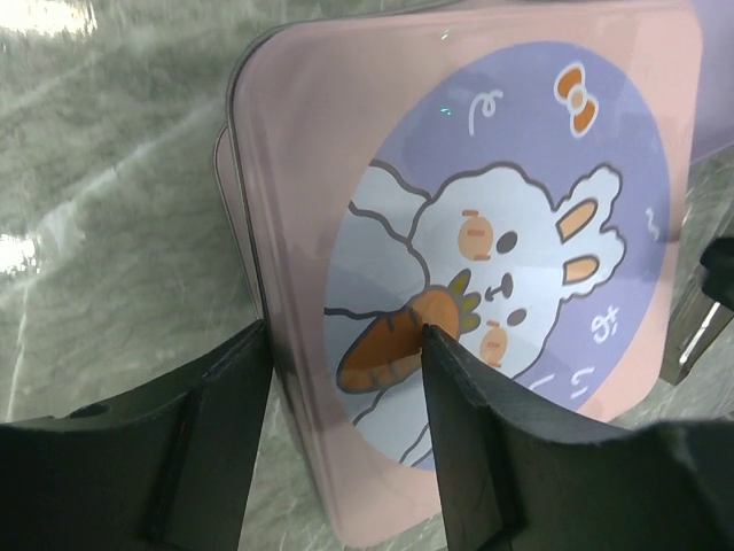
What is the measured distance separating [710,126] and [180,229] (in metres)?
0.322

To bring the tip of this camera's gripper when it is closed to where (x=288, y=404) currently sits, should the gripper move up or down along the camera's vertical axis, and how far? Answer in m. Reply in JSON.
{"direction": "down", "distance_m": 0.022}

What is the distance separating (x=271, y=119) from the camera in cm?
10.6

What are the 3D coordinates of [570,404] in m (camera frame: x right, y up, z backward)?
(0.092, -0.057, -0.201)

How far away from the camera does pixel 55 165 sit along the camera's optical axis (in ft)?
0.461

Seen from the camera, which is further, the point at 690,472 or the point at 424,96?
the point at 424,96

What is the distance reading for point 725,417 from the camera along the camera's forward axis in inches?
19.94

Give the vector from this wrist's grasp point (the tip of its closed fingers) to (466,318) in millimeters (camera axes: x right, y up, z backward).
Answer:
(41, 4, -6)

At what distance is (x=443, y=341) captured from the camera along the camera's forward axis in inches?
4.89

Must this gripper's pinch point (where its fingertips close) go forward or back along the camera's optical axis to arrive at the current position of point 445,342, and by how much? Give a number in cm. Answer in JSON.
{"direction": "back", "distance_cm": 2.6}

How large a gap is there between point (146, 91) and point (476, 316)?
0.437ft

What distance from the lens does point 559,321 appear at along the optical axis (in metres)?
0.178

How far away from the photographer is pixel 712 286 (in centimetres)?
16.2

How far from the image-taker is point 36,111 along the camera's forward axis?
0.133 meters

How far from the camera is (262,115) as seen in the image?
105 mm

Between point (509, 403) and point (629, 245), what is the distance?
0.134m

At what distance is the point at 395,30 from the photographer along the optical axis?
113mm

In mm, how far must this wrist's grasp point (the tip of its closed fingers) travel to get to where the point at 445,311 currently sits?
33

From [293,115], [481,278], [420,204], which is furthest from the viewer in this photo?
[481,278]

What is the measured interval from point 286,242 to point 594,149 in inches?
4.53

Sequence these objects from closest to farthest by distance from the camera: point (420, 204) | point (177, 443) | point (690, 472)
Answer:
point (690, 472) < point (177, 443) < point (420, 204)

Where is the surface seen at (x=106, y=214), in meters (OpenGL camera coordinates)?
(-0.089, 0.022, -0.152)

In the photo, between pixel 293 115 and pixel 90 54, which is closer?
pixel 293 115

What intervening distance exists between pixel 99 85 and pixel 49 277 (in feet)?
0.216

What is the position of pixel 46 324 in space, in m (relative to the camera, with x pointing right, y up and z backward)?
(-0.112, -0.016, -0.156)

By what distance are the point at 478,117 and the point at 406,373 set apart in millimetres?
84

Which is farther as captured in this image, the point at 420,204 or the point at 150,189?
the point at 150,189
